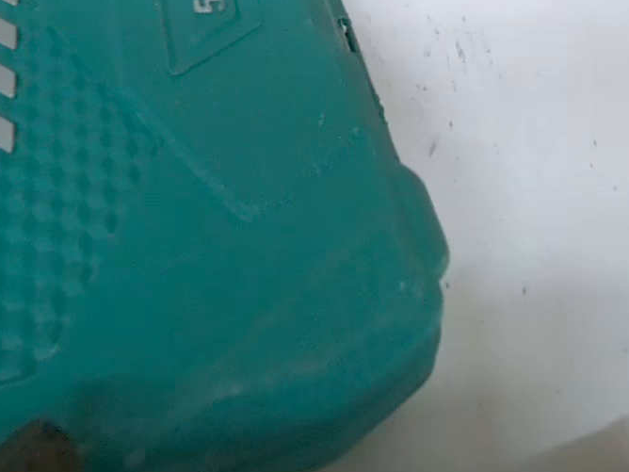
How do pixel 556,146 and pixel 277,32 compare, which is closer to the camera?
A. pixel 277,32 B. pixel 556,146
A
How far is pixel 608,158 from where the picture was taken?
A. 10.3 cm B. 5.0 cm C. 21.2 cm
C
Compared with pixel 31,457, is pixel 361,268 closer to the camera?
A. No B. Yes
A
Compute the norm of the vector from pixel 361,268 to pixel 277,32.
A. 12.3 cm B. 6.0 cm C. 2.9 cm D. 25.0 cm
B
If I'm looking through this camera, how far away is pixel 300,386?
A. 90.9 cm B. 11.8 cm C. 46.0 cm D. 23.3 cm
B
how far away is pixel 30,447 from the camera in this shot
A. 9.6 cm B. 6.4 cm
A
